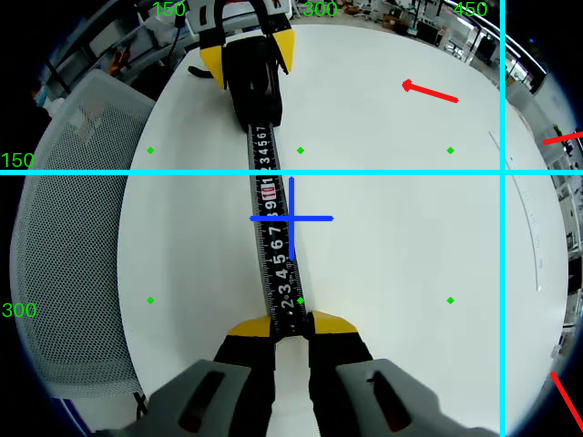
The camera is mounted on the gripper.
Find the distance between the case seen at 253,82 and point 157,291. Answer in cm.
They're about 19.6 cm apart.

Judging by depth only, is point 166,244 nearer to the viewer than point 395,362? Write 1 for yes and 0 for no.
0

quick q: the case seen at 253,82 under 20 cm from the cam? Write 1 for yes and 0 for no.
1

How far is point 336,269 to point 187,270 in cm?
Just about 11.7 cm.

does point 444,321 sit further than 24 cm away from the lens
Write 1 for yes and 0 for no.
0

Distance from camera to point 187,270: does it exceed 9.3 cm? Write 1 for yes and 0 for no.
1

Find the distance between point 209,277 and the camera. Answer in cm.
It's 13.4 cm away.

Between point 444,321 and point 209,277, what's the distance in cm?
Approximately 20.1 cm.

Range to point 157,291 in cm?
Point 157,291 sits about 13.1 cm away.

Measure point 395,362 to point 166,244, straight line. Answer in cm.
21.8 cm

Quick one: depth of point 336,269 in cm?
Around 13.3 cm.

